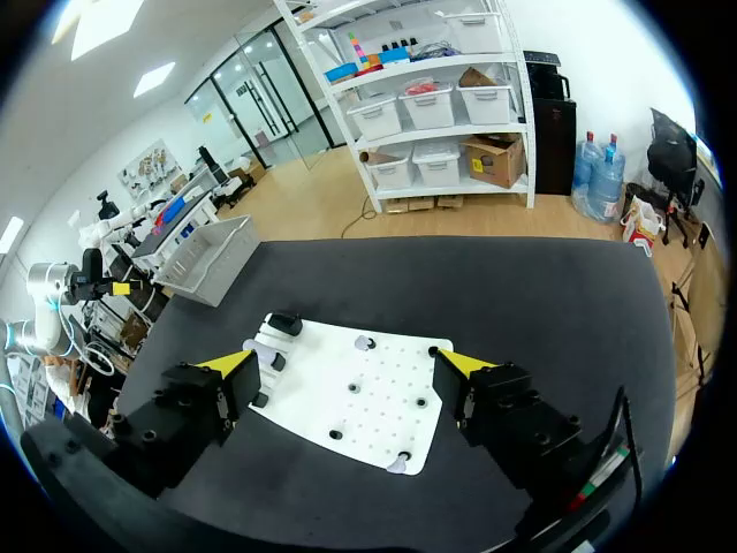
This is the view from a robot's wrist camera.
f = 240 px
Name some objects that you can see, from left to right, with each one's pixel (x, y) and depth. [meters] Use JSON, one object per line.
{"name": "gray plastic bin", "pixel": [205, 265], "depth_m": 0.662}
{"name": "cardboard box", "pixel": [256, 171], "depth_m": 3.736}
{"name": "white perforated board", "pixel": [363, 395], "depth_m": 0.251}
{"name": "white storage bin", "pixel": [377, 116], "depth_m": 1.218}
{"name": "white storage bin", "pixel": [389, 175], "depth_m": 1.585}
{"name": "cardboard box", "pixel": [401, 205], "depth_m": 1.748}
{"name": "cardboard box", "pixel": [425, 202], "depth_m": 1.650}
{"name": "white storage bin", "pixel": [428, 110], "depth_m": 1.083}
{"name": "white storage bin", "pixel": [437, 163], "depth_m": 1.360}
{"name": "cardboard box", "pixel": [453, 201], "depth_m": 1.547}
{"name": "white metal shelf", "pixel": [462, 127], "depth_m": 1.094}
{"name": "white metal shelf", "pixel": [468, 186], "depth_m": 1.399}
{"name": "white storage bin", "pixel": [485, 105], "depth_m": 0.925}
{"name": "cardboard box", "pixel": [499, 159], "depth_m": 1.149}

